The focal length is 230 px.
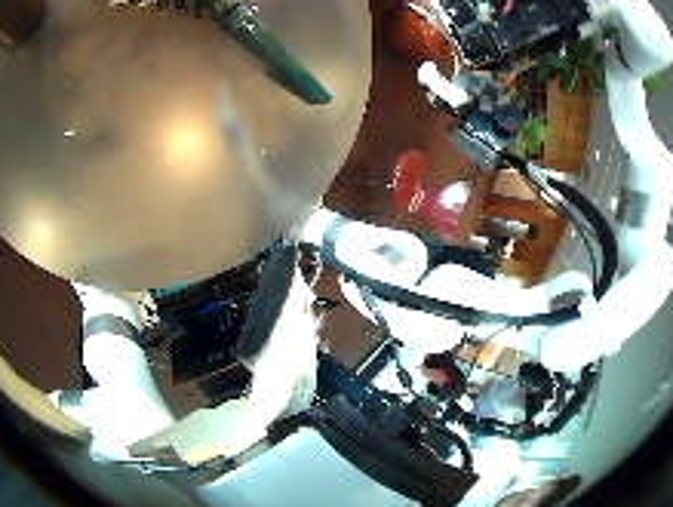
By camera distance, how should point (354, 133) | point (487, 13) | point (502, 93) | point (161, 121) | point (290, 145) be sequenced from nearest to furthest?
1. point (487, 13)
2. point (502, 93)
3. point (161, 121)
4. point (290, 145)
5. point (354, 133)

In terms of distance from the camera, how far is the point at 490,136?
183mm

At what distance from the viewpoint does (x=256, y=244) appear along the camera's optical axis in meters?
0.439

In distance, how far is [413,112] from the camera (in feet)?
6.462

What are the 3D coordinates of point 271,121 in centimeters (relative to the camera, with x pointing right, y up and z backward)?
(-11.5, 21.5, -34.4)

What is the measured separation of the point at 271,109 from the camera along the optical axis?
0.332 meters

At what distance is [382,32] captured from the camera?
124.8 cm

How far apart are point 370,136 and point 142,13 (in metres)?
1.722

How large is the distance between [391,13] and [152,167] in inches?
87.62

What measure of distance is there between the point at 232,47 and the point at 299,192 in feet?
0.970

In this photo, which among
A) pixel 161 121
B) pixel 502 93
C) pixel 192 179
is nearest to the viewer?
pixel 502 93

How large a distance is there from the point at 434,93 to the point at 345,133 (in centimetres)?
32.3

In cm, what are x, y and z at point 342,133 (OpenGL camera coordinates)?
(1.4, 26.2, -47.3)

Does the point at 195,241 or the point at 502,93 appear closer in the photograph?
the point at 502,93

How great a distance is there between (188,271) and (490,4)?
540 mm

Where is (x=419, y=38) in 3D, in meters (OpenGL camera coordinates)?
(0.630, 1.451, -1.098)

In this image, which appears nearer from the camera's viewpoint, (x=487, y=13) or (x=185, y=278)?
(x=487, y=13)

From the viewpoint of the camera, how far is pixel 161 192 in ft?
0.924

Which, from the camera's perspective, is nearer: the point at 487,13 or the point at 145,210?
the point at 487,13

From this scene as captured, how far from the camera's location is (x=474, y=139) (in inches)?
7.79

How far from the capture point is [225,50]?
23.0cm

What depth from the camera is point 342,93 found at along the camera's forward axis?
0.422m

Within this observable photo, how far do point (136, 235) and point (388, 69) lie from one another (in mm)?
2044
